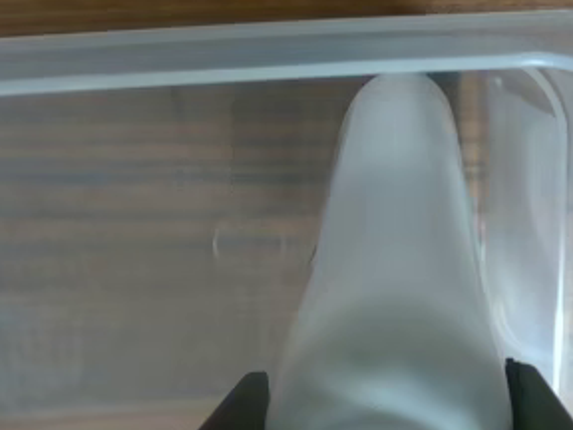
Need depth of pixel 188,66 from the camera. (in cm) Round it. Spell it out. eighteen centimetres
Let me know the depth of pixel 70,94. (in cm) Round it. Spell it out. eighteen centimetres
Estimate the real-world distance between pixel 223,285 and pixel 136,389. (in cm) Round it. Spell it out. five centimetres
Depth of pixel 305,180 from the viewer, in cm? Round it. Spell it out. nineteen centimetres
Estimate how far from the lens pixel 359,92 is. (in cm) Round it. Spell it out. seventeen centimetres
How far from the camera would you say pixel 223,285 is, in cm? Round it. Spell it out. twenty centimetres
